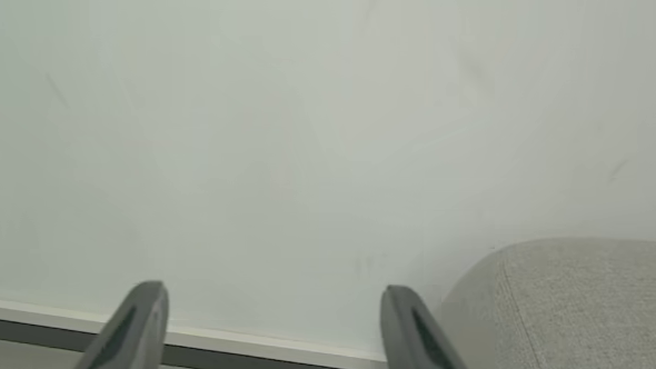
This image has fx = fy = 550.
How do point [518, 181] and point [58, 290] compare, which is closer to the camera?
point [518, 181]
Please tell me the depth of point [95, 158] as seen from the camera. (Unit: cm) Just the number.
59.6
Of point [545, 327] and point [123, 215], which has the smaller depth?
point [545, 327]
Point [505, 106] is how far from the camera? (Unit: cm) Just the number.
55.0
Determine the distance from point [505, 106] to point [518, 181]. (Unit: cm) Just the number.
8.2
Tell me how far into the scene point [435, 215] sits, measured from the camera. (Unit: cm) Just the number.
60.0
